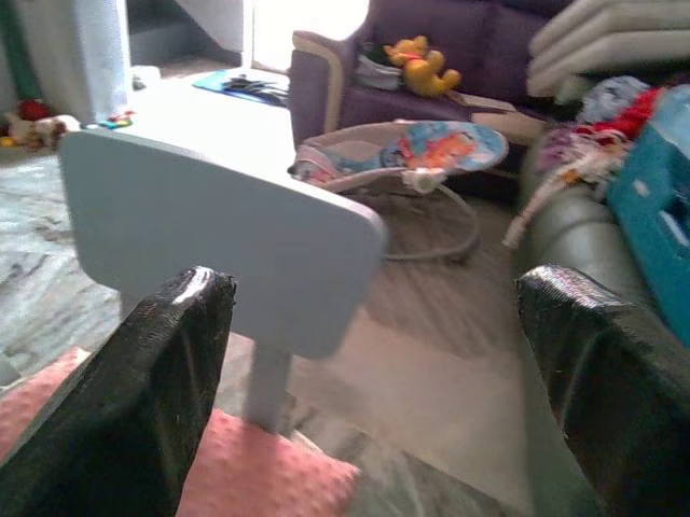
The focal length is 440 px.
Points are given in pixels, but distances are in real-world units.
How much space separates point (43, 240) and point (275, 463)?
111.6cm

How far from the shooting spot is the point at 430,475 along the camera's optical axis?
0.873 m

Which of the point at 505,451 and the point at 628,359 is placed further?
the point at 505,451

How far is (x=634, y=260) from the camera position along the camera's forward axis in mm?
791

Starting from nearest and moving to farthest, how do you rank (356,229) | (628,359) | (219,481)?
(628,359) < (356,229) < (219,481)

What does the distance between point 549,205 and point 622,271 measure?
0.336m

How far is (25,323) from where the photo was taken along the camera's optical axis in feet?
3.313

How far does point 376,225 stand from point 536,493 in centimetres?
70.4

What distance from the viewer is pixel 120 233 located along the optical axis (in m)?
0.472

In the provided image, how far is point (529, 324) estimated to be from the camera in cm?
10.3

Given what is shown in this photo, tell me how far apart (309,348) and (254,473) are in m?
0.152

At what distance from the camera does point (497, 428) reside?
97.6 centimetres

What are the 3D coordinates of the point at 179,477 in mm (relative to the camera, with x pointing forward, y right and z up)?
(76, -29, -39)

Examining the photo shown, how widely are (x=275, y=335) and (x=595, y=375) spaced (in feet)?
1.357

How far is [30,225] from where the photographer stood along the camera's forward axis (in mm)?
1284

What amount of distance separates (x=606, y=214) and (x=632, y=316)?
97.6cm

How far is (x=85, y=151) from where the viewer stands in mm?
449

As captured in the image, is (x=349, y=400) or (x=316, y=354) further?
(x=349, y=400)

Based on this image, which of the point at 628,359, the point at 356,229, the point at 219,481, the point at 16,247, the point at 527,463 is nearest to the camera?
the point at 628,359

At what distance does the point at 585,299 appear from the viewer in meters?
0.080

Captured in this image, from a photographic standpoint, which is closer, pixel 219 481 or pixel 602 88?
pixel 219 481

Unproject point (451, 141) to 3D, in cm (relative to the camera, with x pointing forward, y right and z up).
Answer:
(147.8, 34.9, 37.7)

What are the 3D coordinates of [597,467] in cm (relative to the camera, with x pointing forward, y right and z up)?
(7.8, 4.5, -3.8)
